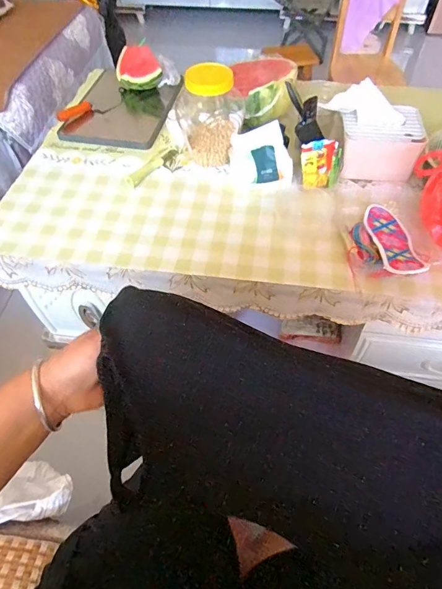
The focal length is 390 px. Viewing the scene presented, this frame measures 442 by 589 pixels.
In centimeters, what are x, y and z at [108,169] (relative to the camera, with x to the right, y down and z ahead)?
(-26.8, -29.6, 93.0)

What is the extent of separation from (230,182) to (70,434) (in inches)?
27.62

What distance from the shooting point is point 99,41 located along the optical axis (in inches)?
68.34

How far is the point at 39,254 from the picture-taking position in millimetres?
762

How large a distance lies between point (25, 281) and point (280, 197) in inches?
22.43

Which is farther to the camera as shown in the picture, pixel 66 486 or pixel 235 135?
pixel 235 135

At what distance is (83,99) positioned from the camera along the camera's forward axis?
1092 millimetres

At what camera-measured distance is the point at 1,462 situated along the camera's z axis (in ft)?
1.109

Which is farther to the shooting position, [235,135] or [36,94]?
[36,94]

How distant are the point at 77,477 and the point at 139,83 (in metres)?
1.025

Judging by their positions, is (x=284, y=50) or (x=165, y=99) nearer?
(x=165, y=99)

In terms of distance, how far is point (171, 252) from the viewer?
2.500 ft

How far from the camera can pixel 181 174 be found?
907mm

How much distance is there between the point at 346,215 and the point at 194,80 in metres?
0.414

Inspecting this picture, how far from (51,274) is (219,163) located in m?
0.451

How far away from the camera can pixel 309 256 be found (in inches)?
29.48

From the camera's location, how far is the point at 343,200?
31.42 inches

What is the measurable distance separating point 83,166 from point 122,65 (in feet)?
1.136

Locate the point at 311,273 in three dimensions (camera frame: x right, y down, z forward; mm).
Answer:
(168, -38, 726)

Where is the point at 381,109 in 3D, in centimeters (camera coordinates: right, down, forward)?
(35.2, -40.7, 86.0)

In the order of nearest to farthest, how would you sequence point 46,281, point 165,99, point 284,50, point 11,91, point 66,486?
point 66,486 → point 46,281 → point 165,99 → point 11,91 → point 284,50

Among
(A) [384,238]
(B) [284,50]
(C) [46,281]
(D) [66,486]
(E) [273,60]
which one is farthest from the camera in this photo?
(B) [284,50]

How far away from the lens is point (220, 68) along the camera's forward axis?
2.643ft
